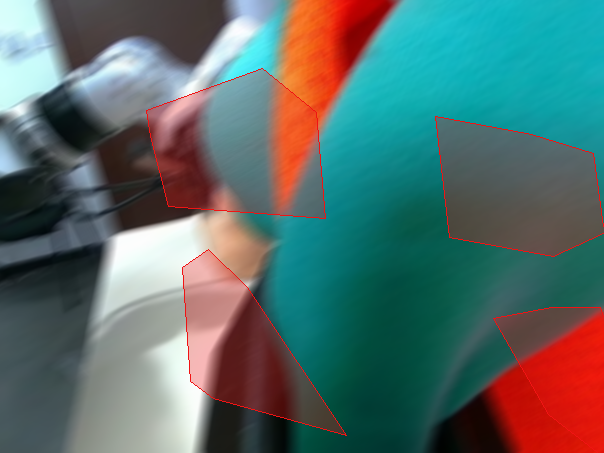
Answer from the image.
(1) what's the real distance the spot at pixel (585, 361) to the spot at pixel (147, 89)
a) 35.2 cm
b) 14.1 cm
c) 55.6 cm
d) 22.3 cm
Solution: a) 35.2 cm
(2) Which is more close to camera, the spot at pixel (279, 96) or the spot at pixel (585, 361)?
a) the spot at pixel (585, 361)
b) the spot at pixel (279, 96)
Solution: b) the spot at pixel (279, 96)
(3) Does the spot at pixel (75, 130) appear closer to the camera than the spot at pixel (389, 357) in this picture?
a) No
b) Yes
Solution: a) No
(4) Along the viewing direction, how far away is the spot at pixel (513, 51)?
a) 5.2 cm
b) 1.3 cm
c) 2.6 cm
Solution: a) 5.2 cm
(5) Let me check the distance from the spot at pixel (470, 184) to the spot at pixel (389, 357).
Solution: 2.3 cm.
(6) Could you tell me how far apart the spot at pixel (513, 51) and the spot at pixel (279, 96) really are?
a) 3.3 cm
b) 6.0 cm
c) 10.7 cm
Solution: a) 3.3 cm
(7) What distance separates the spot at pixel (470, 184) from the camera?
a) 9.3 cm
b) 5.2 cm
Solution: b) 5.2 cm
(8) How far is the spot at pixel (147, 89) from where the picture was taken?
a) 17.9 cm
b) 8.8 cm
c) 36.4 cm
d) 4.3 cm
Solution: c) 36.4 cm
